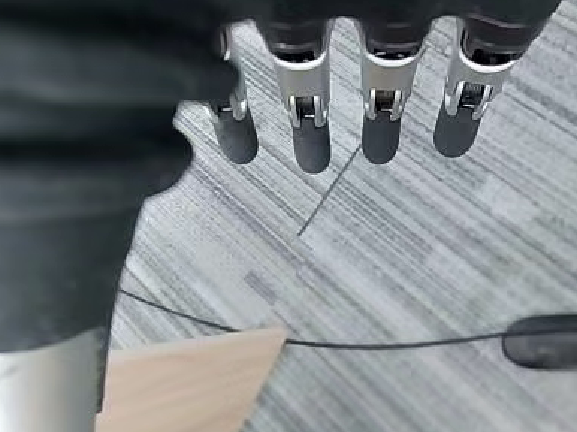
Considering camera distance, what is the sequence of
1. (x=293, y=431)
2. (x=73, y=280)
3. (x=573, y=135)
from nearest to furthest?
(x=73, y=280)
(x=573, y=135)
(x=293, y=431)

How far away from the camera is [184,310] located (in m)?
0.742

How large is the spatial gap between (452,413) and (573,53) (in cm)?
45.5

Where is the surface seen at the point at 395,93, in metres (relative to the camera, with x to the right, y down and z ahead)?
(0.035, -0.040, 0.161)

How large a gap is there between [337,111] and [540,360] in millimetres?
408

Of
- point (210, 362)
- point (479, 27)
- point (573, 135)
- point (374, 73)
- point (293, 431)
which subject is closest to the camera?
point (479, 27)

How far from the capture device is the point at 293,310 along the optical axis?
0.666m

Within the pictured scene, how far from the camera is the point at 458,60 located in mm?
142

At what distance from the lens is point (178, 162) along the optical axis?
0.077 metres

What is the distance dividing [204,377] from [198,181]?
35.9 cm

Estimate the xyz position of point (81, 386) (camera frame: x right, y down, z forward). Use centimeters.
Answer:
(-4.4, 3.6, 9.7)

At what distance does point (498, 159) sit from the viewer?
58.8 centimetres

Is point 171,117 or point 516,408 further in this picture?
point 516,408

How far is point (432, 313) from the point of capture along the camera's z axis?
23.27 inches

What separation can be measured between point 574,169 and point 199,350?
46.8 centimetres

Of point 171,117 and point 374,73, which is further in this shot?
point 374,73

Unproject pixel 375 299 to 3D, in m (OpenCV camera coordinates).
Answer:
(0.117, 0.113, 0.622)

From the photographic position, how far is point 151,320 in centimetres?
76.9

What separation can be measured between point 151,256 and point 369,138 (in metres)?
0.652

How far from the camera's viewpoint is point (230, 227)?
722mm

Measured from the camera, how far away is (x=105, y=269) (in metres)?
0.078

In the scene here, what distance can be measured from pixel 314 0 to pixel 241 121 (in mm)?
97

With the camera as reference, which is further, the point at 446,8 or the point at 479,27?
the point at 479,27
